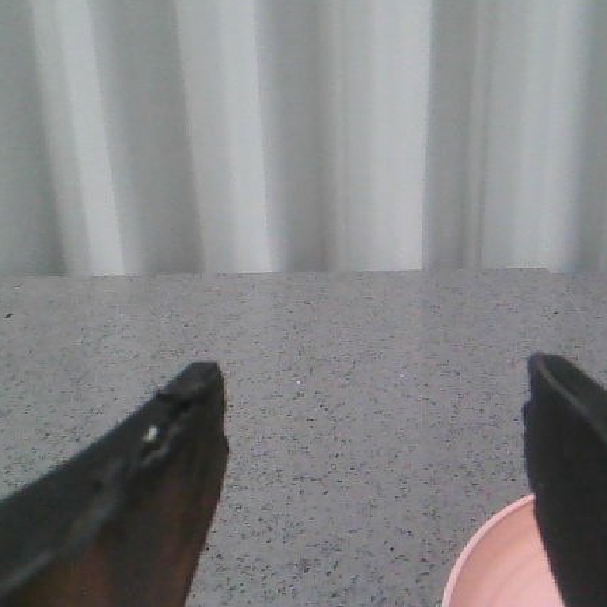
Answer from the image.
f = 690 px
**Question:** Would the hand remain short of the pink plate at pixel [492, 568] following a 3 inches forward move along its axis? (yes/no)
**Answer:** yes

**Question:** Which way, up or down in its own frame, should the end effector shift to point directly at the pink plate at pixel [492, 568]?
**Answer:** Go down.

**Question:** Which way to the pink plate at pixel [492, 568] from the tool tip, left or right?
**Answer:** That's right.

